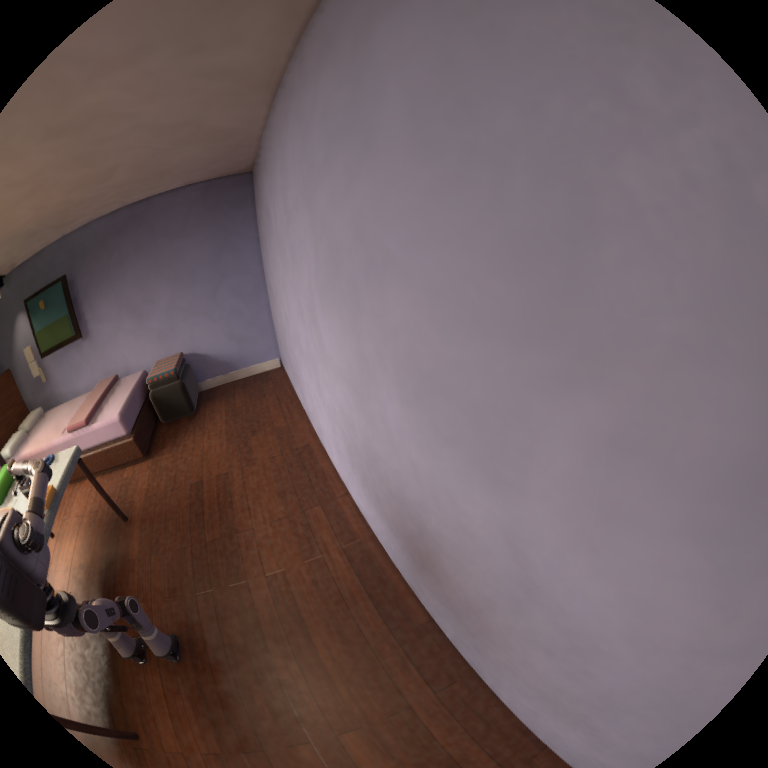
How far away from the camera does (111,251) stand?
2.02m

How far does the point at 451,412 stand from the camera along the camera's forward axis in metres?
0.54

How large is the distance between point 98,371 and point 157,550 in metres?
2.86

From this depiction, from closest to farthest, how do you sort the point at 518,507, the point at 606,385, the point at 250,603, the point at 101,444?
the point at 606,385
the point at 518,507
the point at 250,603
the point at 101,444

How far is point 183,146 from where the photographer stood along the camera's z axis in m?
1.25

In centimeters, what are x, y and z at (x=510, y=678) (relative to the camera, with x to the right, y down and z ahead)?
(45.6, 106.1, 54.2)

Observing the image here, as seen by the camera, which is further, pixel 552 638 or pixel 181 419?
pixel 181 419

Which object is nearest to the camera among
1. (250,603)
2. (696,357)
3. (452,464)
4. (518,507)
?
(696,357)

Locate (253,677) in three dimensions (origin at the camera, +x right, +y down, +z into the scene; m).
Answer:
(-0.666, 1.497, 0.765)

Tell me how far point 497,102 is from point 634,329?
1.047ft

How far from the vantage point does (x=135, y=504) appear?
1661mm

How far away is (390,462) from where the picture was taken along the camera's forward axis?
37.09 inches

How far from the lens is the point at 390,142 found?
41.6 cm

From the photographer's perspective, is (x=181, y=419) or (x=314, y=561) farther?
(x=181, y=419)

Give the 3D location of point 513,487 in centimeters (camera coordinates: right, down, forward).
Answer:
(22.0, 17.6, 42.5)

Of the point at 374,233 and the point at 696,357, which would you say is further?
the point at 374,233

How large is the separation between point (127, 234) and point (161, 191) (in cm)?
66.2

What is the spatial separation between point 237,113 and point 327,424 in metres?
2.29

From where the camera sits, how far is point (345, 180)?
62.6cm

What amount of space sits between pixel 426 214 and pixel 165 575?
2351 millimetres

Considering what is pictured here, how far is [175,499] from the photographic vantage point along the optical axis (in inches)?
70.20

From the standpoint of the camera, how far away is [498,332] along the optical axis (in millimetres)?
374

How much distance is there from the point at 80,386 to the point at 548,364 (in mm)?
4917
